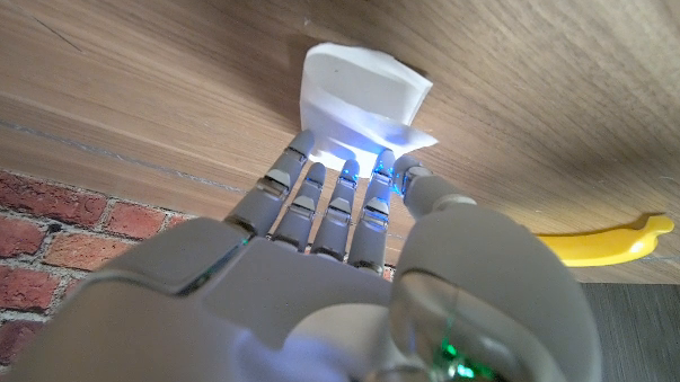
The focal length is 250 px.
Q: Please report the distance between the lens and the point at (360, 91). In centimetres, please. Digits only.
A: 13.3
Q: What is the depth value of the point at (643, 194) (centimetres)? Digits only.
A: 20.1
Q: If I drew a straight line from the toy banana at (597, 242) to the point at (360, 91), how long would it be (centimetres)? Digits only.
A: 33.5
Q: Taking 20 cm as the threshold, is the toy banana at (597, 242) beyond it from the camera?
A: Yes.
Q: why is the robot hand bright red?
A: It isn't red, the hand is grey.
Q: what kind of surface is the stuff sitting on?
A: It's a brown surface with a wood-grain look.
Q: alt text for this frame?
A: A grey robotic hand reaches toward a crumpled white object, with a yellow banana off to the right.
